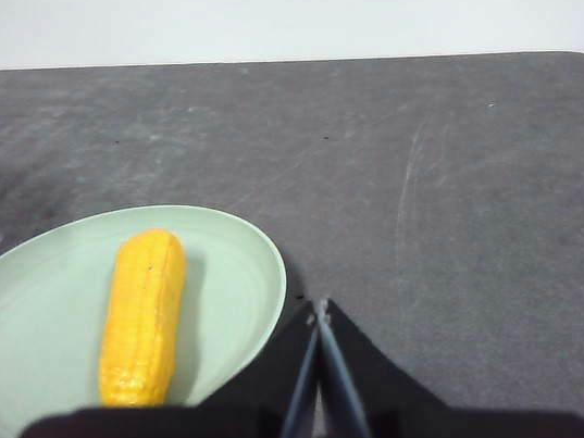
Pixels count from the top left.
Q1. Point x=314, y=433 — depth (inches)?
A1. Approx. 9.2in

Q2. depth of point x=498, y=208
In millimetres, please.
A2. Approx. 381mm

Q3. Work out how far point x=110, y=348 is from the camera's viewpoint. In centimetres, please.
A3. Approx. 24.5cm

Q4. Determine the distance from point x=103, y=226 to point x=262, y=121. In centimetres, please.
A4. Approx. 25.6cm

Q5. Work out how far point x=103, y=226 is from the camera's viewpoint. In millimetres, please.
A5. Approx. 368mm

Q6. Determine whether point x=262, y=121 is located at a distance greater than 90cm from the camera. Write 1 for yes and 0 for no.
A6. 0

